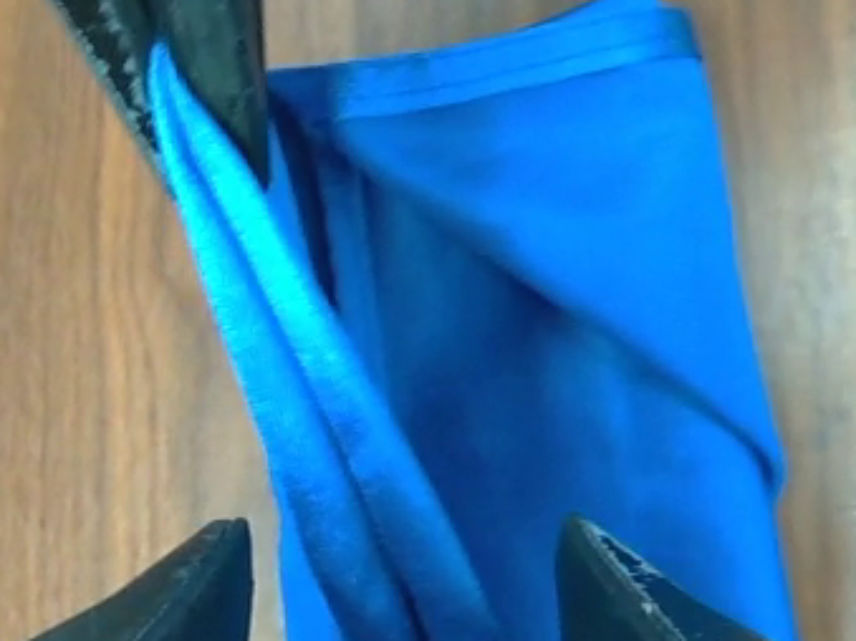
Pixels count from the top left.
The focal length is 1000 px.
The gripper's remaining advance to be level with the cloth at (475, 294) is 2 in.
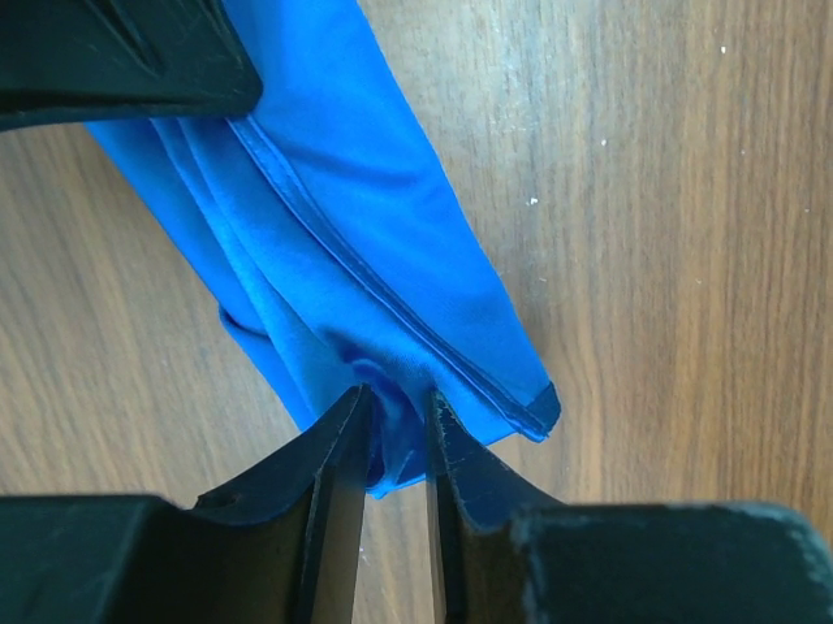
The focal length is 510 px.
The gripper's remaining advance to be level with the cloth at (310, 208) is 2 in.
